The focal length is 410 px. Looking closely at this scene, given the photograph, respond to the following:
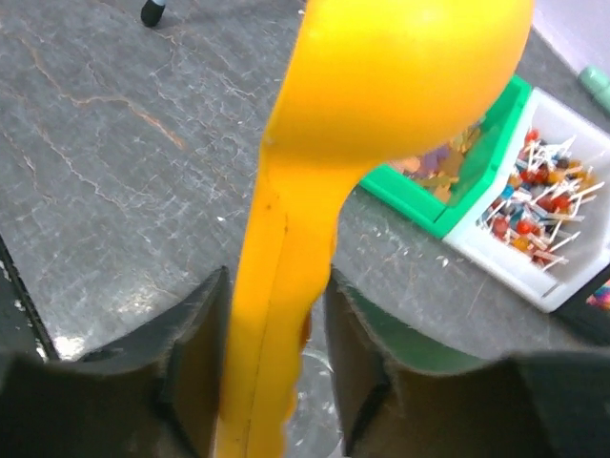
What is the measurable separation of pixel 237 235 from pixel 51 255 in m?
0.150

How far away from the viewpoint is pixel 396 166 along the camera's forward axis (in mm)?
415

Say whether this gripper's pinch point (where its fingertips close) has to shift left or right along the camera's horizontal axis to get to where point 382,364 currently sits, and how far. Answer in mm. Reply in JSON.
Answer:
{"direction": "right", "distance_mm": 23}

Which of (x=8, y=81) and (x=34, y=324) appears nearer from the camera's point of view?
(x=34, y=324)

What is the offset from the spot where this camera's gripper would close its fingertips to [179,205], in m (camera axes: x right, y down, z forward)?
(-0.101, -0.038, 0.210)

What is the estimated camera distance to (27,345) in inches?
11.24

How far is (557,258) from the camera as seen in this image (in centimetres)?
40.4

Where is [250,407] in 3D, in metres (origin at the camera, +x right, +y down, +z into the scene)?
(-0.016, 0.053, 0.120)

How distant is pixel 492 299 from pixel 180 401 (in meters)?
0.396

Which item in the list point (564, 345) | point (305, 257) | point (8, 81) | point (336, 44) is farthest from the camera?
point (564, 345)

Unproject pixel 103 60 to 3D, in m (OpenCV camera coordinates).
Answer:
(-0.199, -0.166, 0.393)

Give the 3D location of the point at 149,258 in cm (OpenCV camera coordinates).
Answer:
(-13.0, 2.4, 33.5)

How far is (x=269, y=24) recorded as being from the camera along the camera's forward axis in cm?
46.9

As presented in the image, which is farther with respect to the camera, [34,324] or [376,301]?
[376,301]

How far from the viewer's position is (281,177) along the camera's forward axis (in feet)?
0.328

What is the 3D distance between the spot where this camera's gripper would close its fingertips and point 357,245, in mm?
250

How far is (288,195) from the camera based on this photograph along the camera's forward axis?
101 mm

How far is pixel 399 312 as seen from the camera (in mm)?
378

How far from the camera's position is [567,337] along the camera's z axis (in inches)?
16.48

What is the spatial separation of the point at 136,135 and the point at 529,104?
37.8 centimetres

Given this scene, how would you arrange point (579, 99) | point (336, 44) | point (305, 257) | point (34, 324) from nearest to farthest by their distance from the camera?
point (336, 44), point (305, 257), point (34, 324), point (579, 99)

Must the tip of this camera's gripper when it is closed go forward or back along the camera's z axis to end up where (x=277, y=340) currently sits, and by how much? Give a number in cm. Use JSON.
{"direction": "back", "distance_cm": 3.5}

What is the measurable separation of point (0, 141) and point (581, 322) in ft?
1.778

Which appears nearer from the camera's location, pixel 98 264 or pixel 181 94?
pixel 98 264

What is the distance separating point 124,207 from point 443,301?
0.991 ft

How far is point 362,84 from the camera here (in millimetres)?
84

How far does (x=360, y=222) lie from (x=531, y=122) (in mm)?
213
